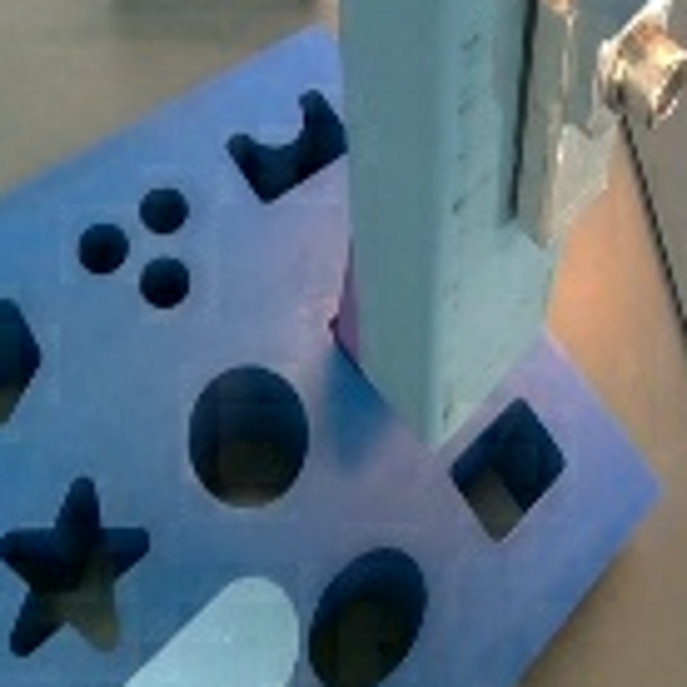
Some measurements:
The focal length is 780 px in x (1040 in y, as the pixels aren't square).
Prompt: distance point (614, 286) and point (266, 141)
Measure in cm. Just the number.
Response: 19.2

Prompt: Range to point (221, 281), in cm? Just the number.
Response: 31.5

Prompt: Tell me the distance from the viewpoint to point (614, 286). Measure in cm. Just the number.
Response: 40.2

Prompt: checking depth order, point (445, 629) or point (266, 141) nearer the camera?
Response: point (445, 629)

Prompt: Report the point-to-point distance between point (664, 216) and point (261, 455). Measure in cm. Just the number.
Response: 24.4

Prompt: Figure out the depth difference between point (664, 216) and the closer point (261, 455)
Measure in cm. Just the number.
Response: 7.7

